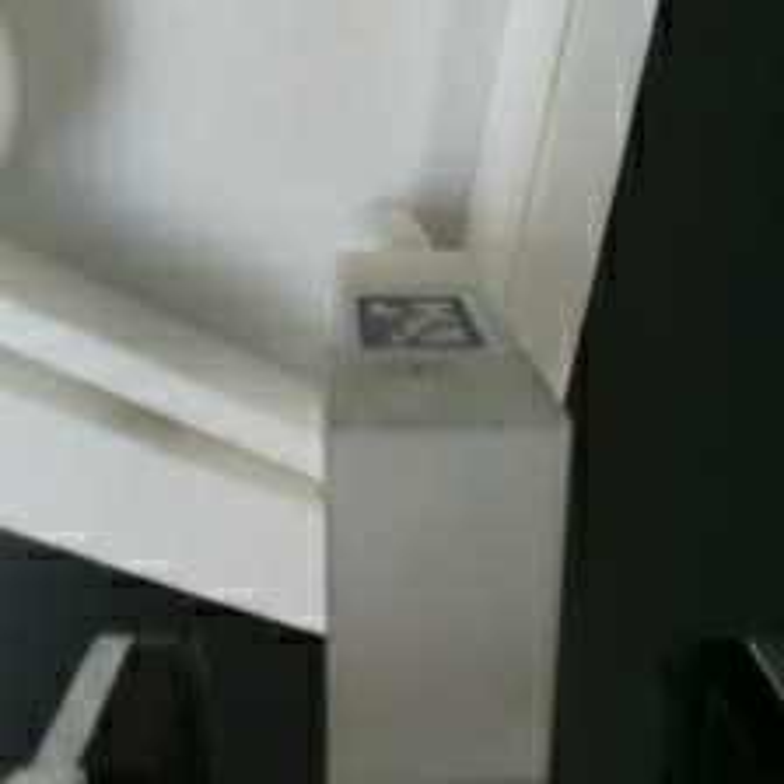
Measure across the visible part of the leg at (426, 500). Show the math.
Actual size: about 3.3 cm
Opposite edges: (330, 500), (565, 500)
Size in the image = 565 - 330 = 235 px
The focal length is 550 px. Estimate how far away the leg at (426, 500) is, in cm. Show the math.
Distance = focal length * actual size / size in the image = 550 * 3.3 / 235 = 7.7 cm
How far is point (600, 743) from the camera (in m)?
0.207
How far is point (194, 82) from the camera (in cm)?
14.3
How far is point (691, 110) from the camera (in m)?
0.168
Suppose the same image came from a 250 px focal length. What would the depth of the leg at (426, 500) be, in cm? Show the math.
Distance = focal length * actual size / size in the image = 250 * 3.3 / 235 = 3.5 cm
